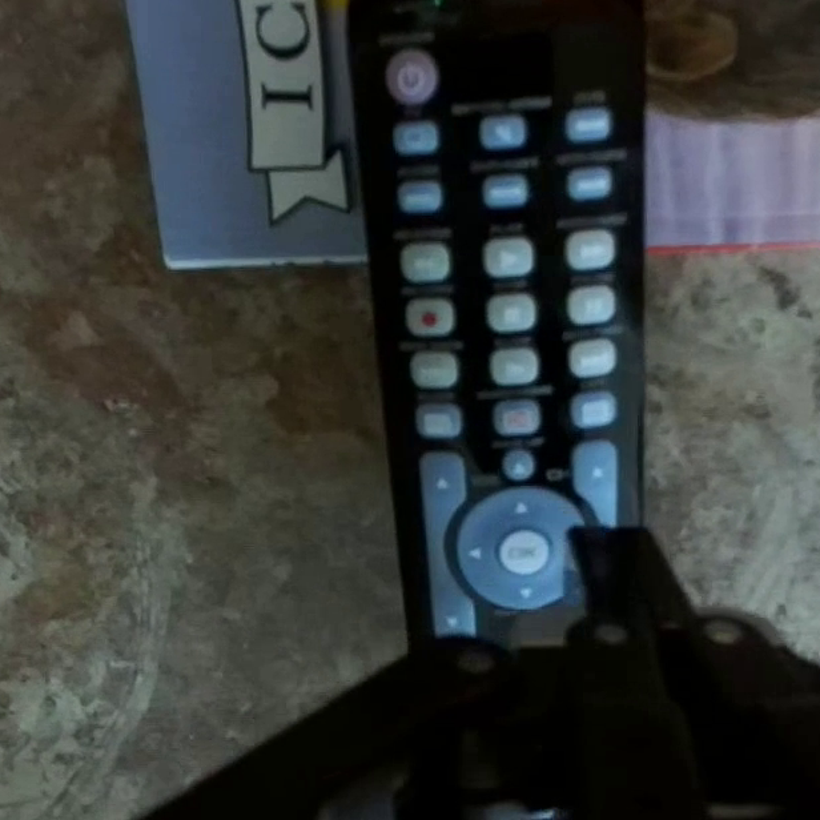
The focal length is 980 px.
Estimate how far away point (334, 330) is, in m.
0.198
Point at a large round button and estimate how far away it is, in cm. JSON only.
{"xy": [515, 526], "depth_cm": 16.6}
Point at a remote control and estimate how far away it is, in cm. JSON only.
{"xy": [497, 60], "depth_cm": 14.0}
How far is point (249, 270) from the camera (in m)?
0.194
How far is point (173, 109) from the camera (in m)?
0.179
